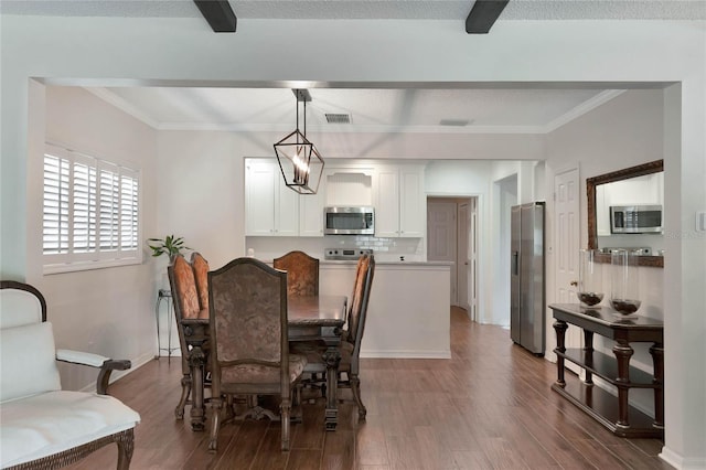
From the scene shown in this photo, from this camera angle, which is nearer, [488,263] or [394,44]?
[394,44]

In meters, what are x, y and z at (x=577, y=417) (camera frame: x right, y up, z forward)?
(1.62, -1.32, 3.26)

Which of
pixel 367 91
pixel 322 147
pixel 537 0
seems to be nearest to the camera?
pixel 537 0

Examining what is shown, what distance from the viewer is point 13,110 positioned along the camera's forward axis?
2580 mm

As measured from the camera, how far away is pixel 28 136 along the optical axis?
257cm

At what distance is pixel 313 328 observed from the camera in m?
2.91

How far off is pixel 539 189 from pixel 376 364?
300 centimetres

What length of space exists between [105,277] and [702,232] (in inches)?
174

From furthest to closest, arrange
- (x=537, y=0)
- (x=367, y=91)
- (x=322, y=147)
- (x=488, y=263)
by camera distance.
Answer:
1. (x=488, y=263)
2. (x=322, y=147)
3. (x=367, y=91)
4. (x=537, y=0)

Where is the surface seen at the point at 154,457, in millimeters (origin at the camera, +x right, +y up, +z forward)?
(-1139, -1278, 2596)

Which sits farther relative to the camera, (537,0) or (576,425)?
(576,425)

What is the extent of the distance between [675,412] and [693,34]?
216 cm

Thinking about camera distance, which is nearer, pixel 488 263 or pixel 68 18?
pixel 68 18

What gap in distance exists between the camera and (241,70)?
8.60 feet

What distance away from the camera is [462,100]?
13.4ft

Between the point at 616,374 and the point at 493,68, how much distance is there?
2.27 meters

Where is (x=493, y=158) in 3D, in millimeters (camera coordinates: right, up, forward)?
(1576, 859, 5059)

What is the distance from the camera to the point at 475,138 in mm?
5059

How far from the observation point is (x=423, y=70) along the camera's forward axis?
2617 mm

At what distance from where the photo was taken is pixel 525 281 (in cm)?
545

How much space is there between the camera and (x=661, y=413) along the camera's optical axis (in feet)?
9.71

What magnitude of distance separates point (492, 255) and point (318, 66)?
5.30 meters

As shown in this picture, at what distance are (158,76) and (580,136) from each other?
3754mm
